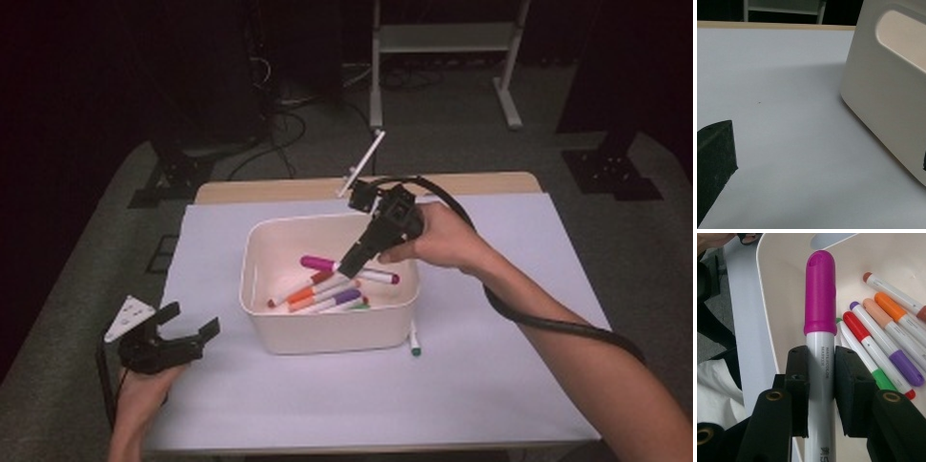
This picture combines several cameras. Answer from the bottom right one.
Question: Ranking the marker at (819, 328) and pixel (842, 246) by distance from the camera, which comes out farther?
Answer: Pixel (842, 246) sits farther back.

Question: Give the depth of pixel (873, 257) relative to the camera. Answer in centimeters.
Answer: Maybe 26.8 cm.

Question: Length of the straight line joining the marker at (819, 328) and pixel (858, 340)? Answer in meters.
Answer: Straight line: 0.174 m.

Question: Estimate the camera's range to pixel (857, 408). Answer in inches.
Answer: That's 3.1 in.

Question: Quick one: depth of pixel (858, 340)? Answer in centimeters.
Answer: 27.3 cm.

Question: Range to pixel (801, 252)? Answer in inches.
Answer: Depth: 9.0 in.

